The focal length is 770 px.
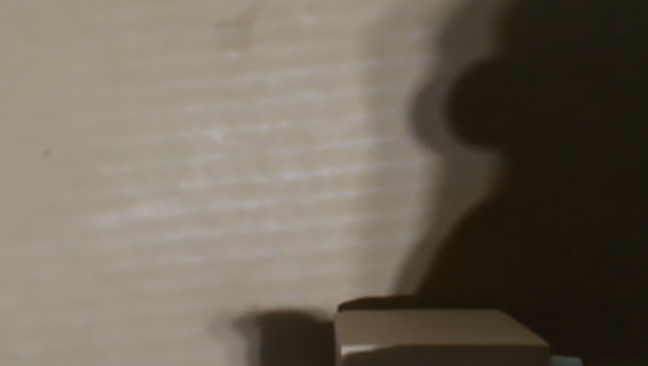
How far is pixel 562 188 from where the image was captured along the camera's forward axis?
0.790 feet

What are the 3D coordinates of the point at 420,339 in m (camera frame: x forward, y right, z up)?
(0.171, 0.022, -0.035)

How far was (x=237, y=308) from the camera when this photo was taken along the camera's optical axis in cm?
24.2

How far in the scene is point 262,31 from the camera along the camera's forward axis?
0.784 feet

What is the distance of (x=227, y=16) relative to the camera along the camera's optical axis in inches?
9.40

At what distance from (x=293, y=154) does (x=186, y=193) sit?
0.036 m

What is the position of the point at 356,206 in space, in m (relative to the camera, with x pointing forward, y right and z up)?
(0.241, 0.010, -0.007)

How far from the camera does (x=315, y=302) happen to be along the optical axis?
0.242m

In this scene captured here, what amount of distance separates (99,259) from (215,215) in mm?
40

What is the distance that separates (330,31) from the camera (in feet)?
0.784

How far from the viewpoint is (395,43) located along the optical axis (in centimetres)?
23.9

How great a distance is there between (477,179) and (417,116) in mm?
27

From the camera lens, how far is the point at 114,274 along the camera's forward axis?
242 millimetres

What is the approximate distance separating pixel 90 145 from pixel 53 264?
1.57 inches

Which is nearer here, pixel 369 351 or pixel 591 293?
pixel 369 351

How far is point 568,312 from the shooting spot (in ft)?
0.795

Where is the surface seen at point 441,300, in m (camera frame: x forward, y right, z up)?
(0.242, 0.037, -0.037)

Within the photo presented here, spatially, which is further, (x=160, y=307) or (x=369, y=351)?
(x=160, y=307)

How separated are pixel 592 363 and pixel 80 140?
0.574 ft

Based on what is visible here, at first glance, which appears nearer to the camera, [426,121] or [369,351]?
[369,351]

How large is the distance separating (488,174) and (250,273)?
0.264 ft
